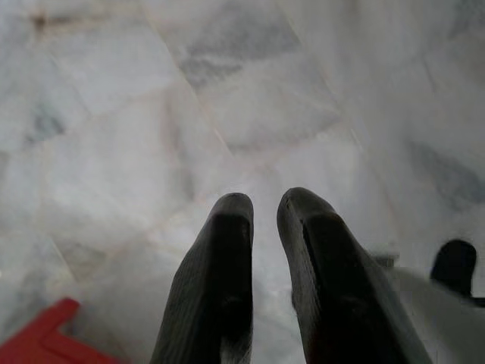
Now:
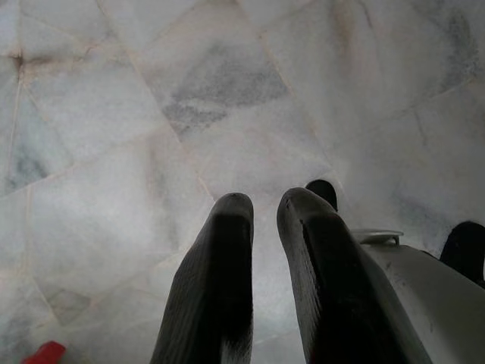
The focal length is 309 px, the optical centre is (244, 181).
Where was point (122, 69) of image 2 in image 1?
[139, 26]
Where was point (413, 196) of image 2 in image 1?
[424, 141]
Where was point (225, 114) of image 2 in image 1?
[239, 67]
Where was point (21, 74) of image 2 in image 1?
[41, 35]
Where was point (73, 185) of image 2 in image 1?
[90, 140]
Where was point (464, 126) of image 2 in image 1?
[472, 71]
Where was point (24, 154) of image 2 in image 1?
[42, 111]
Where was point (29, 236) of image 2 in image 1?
[46, 192]
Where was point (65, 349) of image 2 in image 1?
[80, 305]
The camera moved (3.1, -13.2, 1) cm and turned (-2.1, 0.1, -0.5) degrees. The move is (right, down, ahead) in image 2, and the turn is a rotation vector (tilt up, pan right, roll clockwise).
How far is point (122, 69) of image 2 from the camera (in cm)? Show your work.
In image 1: (139, 26)
Lens distortion: small
Corrected for the turn = (139, 26) rotated by (2.1, -0.1, 0.5) degrees = (138, 11)
Disparity in y = 11 - 69 = -58 px
Pixels from centre = 11 - 181 = -170 px
Depth = (focal length * move down - pixels from centre * move ahead) / disparity = (309 * (-13.2) - (-170) * 1) / (-58) = (-4078.8 - (-170)) / (-58) = -3908.8 / (-58) = 67.4 cm
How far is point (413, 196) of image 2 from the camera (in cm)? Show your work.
In image 1: (424, 141)
Lens distortion: small
Corrected for the turn = (424, 141) rotated by (2.1, -0.1, 0.5) degrees = (425, 131)
Disparity in y = 131 - 196 = -65 px
Pixels from centre = 131 - 181 = -50 px
Depth = (focal length * move down - pixels from centre * move ahead) / disparity = (309 * (-13.2) - (-50) * 1) / (-65) = (-4078.8 - (-50)) / (-65) = -4028.8 / (-65) = 62.0 cm
